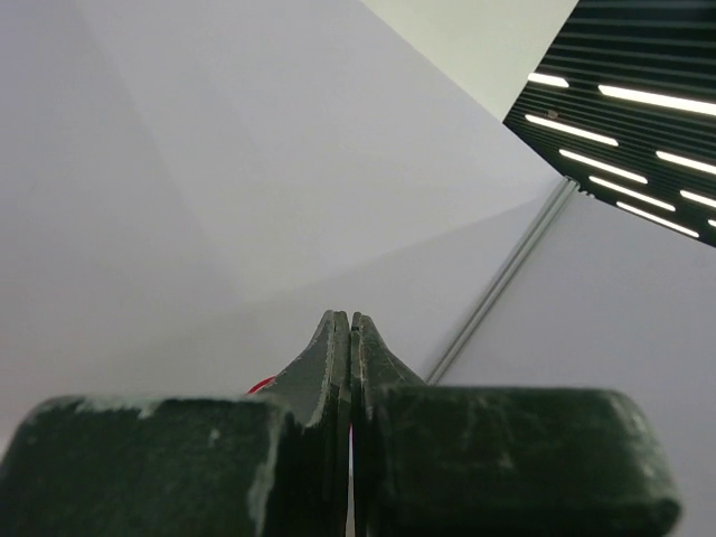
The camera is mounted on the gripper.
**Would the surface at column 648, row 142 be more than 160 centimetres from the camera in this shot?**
yes

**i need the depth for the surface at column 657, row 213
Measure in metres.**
4.38

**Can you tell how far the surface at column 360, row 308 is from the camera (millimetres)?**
948

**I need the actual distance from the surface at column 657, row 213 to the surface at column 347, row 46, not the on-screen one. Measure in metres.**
4.78

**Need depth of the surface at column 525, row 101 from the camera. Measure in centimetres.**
443

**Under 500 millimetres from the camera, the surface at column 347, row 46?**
no

